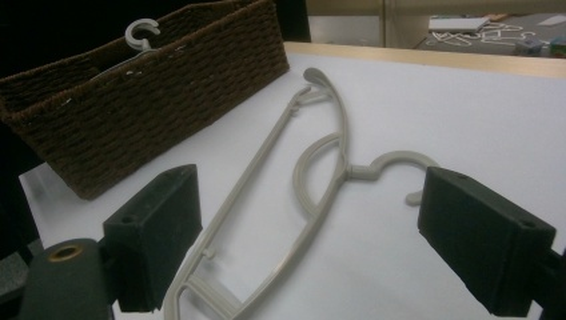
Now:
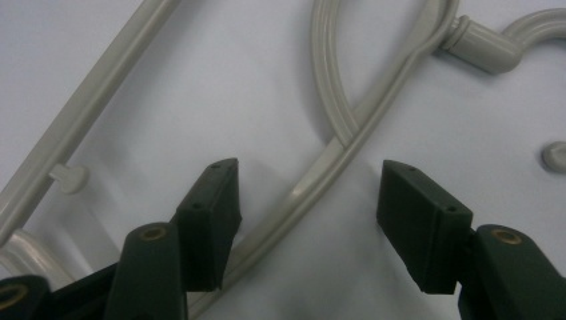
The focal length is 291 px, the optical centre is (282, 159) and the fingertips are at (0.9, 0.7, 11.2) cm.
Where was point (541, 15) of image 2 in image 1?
[384, 155]
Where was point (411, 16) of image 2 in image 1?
[334, 171]
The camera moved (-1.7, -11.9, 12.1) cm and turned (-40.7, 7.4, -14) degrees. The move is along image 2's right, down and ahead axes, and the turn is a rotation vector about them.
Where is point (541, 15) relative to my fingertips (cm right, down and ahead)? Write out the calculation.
Match in image 1: (384, 155)
Lens distortion: small
Without the rotation = (384, 155) rotated by (40.7, -7.4, 14) degrees = (392, -58)
Parallax in x = 392 - 541 = -149 px
Pixels from centre = 392 - 282 = 110 px
Depth = (focal length * move right - pixels from centre * move ahead) / parallax = (291 * (-1.7) - 110 * 12.1) / (-149) = (-494.7 - 1331) / (-149) = -1825.7 / (-149) = 12.3 cm
Right of the camera = (x - centre x) * depth / focal length = (541 - 282) * 12.3 / 291 = 10.9 cm
Down from the camera = (y - centre y) * depth / focal length = (15 - 159) * 12.3 / 291 = -6.1 cm
Offset = (right, down, depth) - fingertips = (10.9, -6.1, 12.3) - (0.9, 0.7, 11.2) = (10.0, -6.8, 1.1) cm
Is that point where the fingertips would close? no
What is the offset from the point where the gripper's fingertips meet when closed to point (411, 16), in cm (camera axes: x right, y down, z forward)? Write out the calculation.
Match in image 1: (334, 171)
Lens distortion: small
Without the rotation = (334, 171) rotated by (40.7, -7.4, 14) degrees = (327, -54)
Parallax in x = 327 - 411 = -84 px
Pixels from centre = 327 - 282 = 45 px
Depth = (focal length * move right - pixels from centre * move ahead) / parallax = (291 * (-1.7) - 45 * 12.1) / (-84) = (-494.7 - 544.5) / (-84) = -1039.2 / (-84) = 12.4 cm
Right of the camera = (x - centre x) * depth / focal length = (411 - 282) * 12.4 / 291 = 5.5 cm
Down from the camera = (y - centre y) * depth / focal length = (16 - 159) * 12.4 / 291 = -6.1 cm
Offset = (right, down, depth) - fingertips = (5.5, -6.1, 12.4) - (0.9, 0.7, 11.2) = (4.6, -6.8, 1.2) cm
Is that point where the fingertips would close? no
